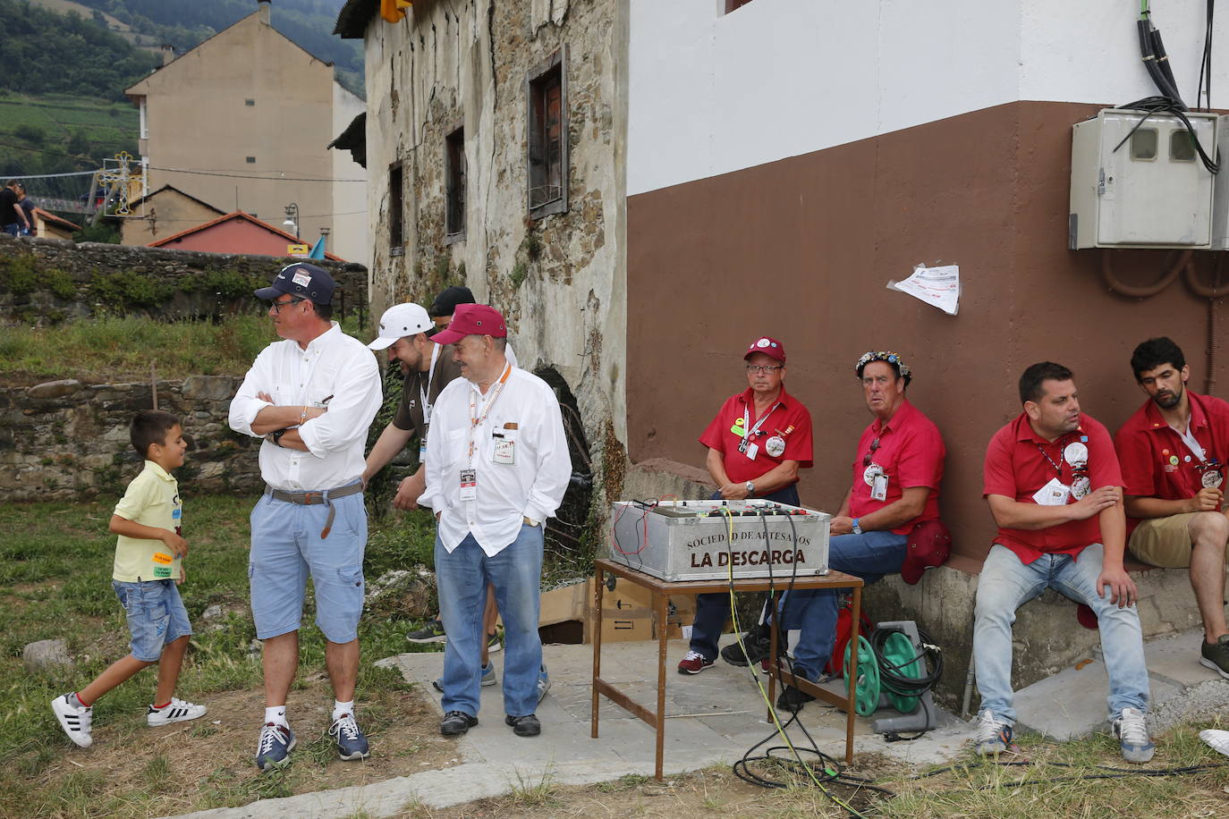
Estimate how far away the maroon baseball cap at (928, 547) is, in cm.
483.2
